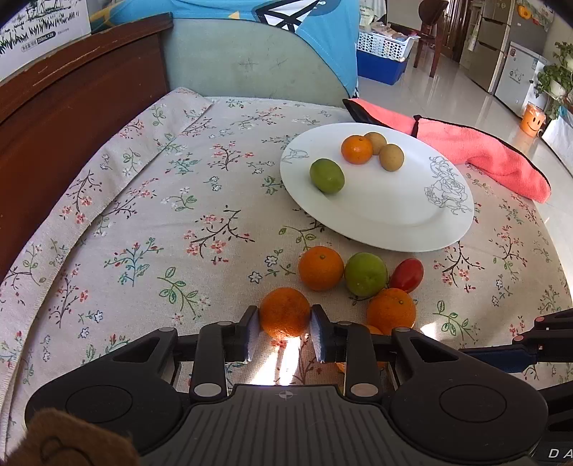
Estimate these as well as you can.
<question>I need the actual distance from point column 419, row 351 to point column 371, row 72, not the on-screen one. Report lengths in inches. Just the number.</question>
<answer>73.5</answer>
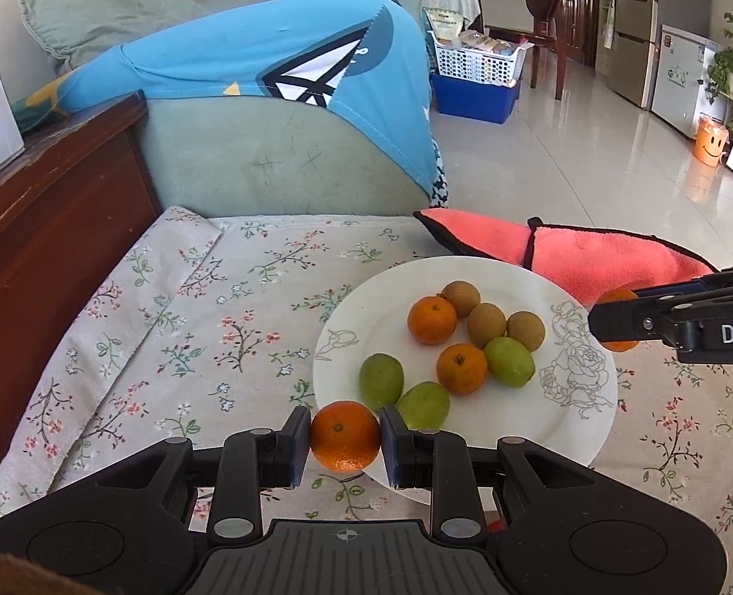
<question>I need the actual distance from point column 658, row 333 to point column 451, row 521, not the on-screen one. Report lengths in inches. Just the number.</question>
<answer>4.8</answer>
